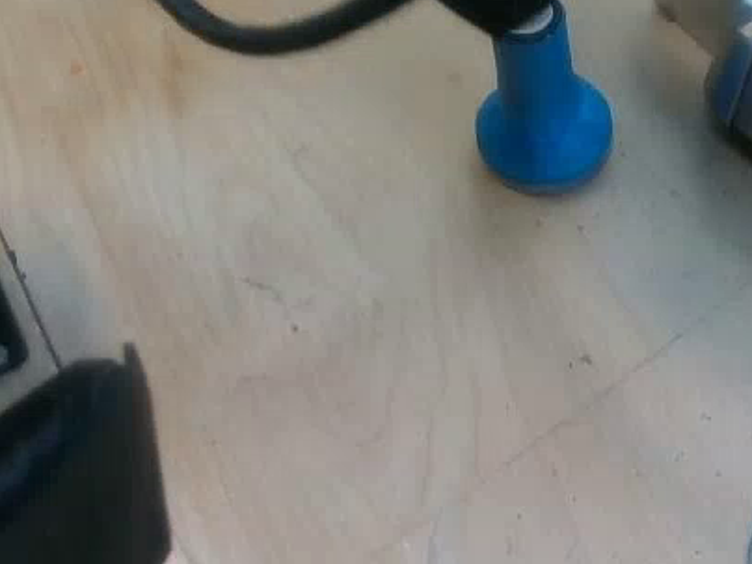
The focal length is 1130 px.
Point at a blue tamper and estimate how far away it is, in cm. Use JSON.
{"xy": [544, 127], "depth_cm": 40.1}
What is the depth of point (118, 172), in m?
0.446
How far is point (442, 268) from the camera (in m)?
0.403
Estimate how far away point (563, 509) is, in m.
0.347
